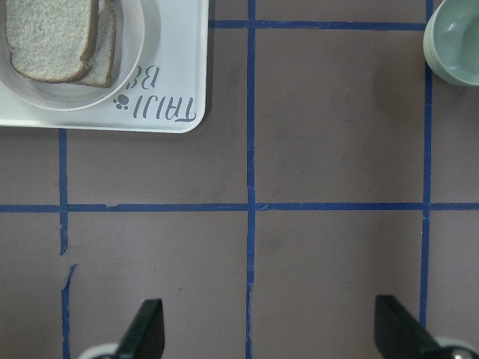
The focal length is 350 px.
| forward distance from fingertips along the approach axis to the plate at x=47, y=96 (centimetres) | 30.3 |
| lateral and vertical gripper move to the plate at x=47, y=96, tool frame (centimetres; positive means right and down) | -26.3, -13.2 |
